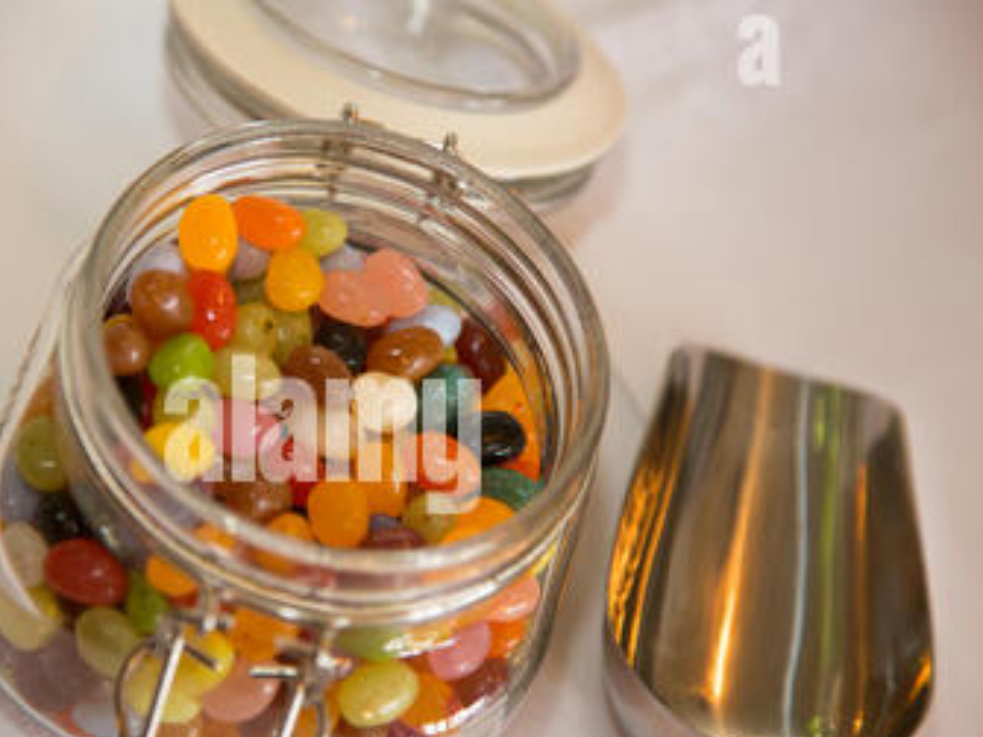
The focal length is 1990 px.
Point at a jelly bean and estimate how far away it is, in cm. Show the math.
Position in the image: (86, 574)
Endpoints: (48, 553), (124, 594)
Apparent span = sqrt((124 - 48)^2 + (594 - 553)^2) = 86 px
Actual span ≈ 1.6 cm
Distance = focal length * actual span / apparent span = 1990 * 1.6 / 86 = 37.0 cm
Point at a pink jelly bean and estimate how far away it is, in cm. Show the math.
Position in the image: (239, 697)
Endpoints: (203, 712), (274, 679)
Apparent span = sqrt((274 - 203)^2 + (712 - 679)^2) = 78 px
Actual span ≈ 1.4 cm
Distance = focal length * actual span / apparent span = 1990 * 1.4 / 78 = 35.7 cm
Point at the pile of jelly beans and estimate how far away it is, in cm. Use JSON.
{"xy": [391, 394], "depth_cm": 38.3}
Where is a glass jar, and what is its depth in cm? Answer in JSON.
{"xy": [309, 576], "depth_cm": 34.0}
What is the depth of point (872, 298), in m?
0.511
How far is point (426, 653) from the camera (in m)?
0.368
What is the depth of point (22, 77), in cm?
49.0
